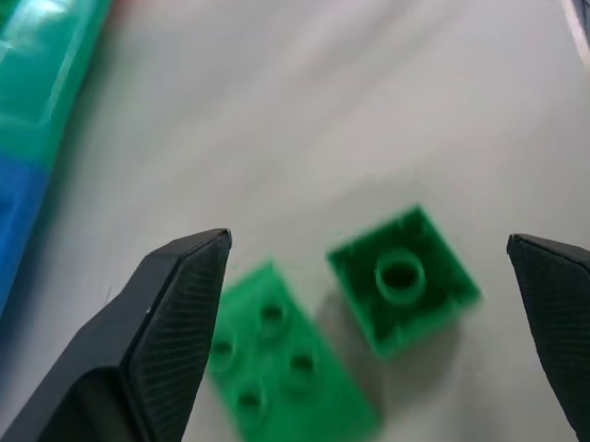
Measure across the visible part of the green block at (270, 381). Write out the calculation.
Physical size ≈ 3.1 cm
Edges: (229, 410), (325, 344)
Size in pixels = √((325 - 229)² + (410 - 344)²) = 116 px
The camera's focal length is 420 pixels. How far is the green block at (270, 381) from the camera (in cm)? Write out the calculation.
Distance from the camera = focal length · physical size / size in pixels = 420 · 3.1 / 116 = 11.2 cm
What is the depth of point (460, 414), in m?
0.108
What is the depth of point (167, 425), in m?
0.067
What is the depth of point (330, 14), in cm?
19.9
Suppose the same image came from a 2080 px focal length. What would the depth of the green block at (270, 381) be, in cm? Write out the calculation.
Distance from the camera = focal length · physical size / size in pixels = 2080 · 3.1 / 116 = 55.6 cm
